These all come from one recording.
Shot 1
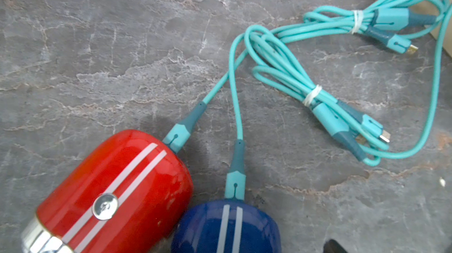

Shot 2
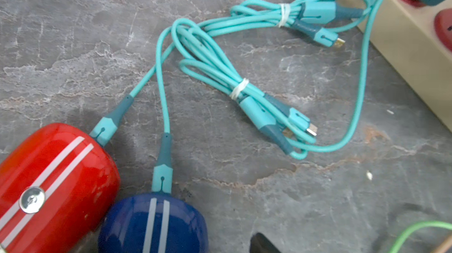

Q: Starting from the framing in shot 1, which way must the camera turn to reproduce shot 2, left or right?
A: right
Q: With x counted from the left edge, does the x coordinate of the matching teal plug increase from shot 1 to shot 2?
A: no
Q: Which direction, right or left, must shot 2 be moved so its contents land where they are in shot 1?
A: right
